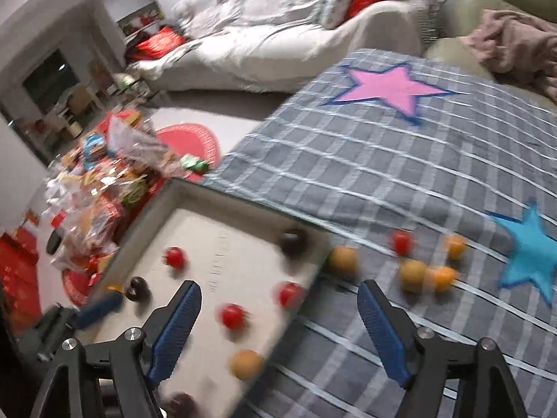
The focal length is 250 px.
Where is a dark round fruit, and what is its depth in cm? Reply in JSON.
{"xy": [294, 240], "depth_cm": 20.2}
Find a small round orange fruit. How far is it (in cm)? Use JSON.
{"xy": [455, 242], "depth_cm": 16.4}
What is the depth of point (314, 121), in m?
0.322
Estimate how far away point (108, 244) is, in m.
0.499
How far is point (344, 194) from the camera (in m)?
0.236
